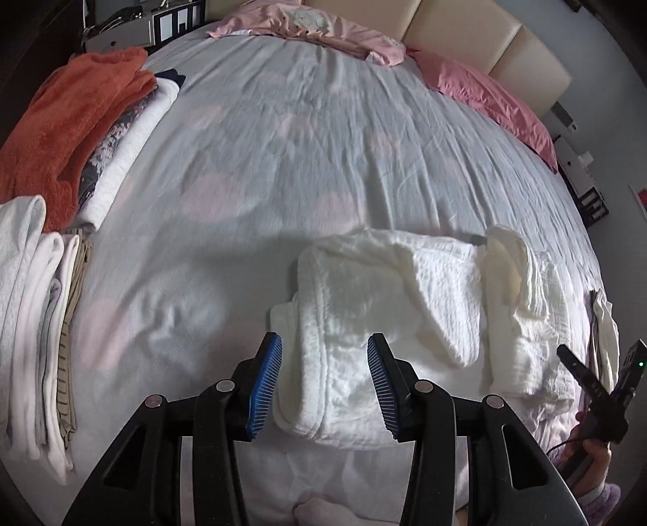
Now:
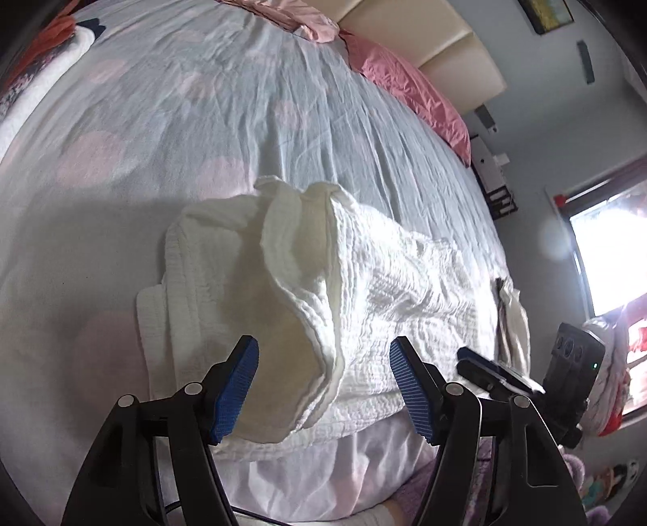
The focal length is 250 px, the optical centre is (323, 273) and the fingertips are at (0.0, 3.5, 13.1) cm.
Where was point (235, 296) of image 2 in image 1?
[357, 313]
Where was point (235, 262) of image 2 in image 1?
[358, 286]
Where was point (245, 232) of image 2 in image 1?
[366, 262]
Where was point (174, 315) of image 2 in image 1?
[304, 328]
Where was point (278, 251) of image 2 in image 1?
[394, 277]
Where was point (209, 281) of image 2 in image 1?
[335, 301]
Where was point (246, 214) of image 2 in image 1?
[365, 248]
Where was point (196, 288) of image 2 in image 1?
[324, 306]
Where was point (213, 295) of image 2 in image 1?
[338, 312]
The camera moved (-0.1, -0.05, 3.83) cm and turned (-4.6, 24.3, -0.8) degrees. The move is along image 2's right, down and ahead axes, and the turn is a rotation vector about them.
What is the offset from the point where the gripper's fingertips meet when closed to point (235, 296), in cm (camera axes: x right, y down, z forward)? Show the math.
In image 1: (357, 313)
Lens distortion: too large to triangulate
Depth ≈ 15.1 cm
Right of the camera ≈ -5.6 cm
Down from the camera ≈ 1.5 cm
Offset = (right, down, depth) − fingertips = (-5.6, 1.5, 15.1) − (0.0, 3.5, 13.1) = (-5.6, -2.0, 2.0) cm
Between the fingers? no
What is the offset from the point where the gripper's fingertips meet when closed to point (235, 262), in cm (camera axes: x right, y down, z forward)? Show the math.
In image 1: (358, 286)
Lens distortion: too large to triangulate
Depth ≈ 15.5 cm
Right of the camera ≈ -5.7 cm
Down from the camera ≈ -0.7 cm
Offset = (right, down, depth) − fingertips = (-5.7, -0.7, 15.5) − (0.0, 3.5, 13.1) = (-5.7, -4.2, 2.4) cm
Between the fingers? no
